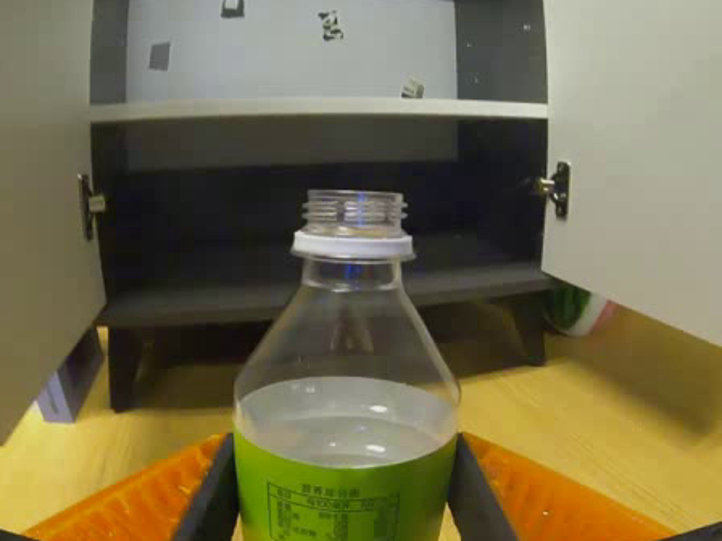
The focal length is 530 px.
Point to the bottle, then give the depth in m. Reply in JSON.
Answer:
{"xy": [345, 472], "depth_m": 0.112}

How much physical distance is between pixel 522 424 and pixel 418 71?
550 mm

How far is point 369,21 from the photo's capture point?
2.123ft

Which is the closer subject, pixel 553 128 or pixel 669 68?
pixel 669 68

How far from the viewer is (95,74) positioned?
1.349ft

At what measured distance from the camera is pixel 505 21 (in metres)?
0.544

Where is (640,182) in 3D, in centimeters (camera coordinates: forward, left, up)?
(37.3, -23.1, 7.6)

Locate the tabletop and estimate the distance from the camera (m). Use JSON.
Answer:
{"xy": [703, 424], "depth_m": 0.401}

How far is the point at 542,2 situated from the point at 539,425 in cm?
49.1

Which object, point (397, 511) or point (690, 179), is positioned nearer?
point (397, 511)

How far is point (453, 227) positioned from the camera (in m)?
0.713

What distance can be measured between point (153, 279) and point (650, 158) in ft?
1.592

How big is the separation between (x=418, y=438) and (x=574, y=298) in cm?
51.5

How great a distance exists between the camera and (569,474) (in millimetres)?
367

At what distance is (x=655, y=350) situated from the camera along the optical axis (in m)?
0.553

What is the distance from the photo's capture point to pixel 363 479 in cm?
11.3

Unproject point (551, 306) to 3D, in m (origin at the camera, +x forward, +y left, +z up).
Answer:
(0.593, -0.231, -0.053)

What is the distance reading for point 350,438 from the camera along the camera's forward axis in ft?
0.379

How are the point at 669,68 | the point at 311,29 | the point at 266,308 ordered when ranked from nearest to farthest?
the point at 669,68 < the point at 266,308 < the point at 311,29
